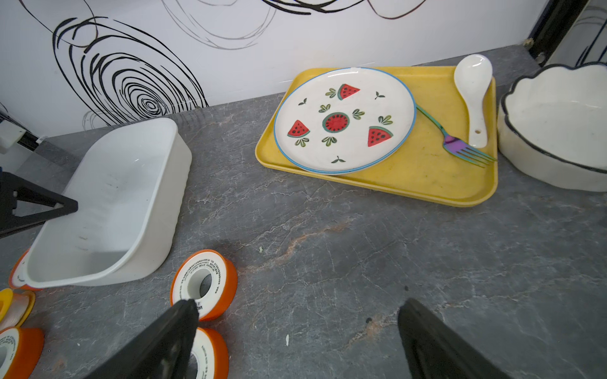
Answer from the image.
Determine if the end effector, advanced 8 cm along its pointing direction, would still be short of the orange white-faced spool at 205,263. True or false? true
right shift needed to reach the orange white-faced spool at 205,263? True or false? false
